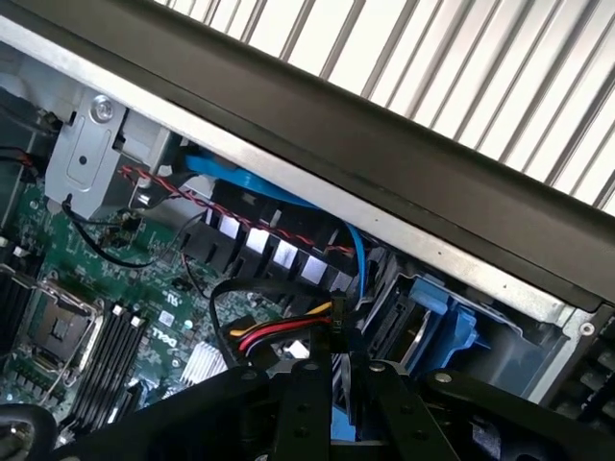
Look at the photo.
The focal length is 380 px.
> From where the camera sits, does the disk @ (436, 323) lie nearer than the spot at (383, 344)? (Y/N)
N
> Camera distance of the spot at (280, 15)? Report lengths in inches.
12.9 in
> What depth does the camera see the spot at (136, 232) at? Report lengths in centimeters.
35.1 cm
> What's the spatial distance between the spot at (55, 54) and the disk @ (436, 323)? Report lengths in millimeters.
237 mm
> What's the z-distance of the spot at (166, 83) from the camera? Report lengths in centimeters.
16.9 cm
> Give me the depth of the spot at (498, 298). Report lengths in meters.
0.150 m
